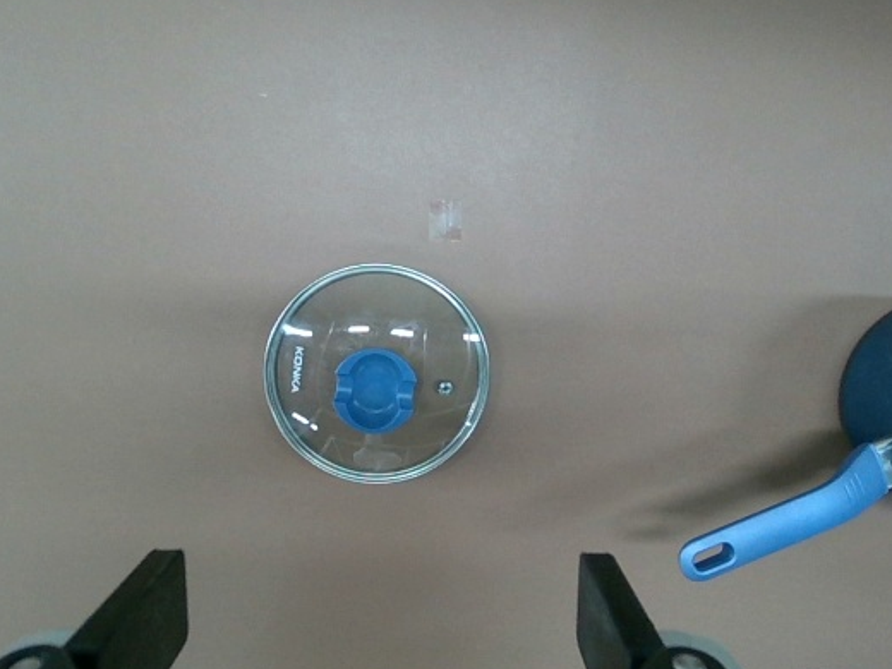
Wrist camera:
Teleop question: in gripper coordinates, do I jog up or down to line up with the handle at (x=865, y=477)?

down

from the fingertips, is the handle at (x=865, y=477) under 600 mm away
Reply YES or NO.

YES

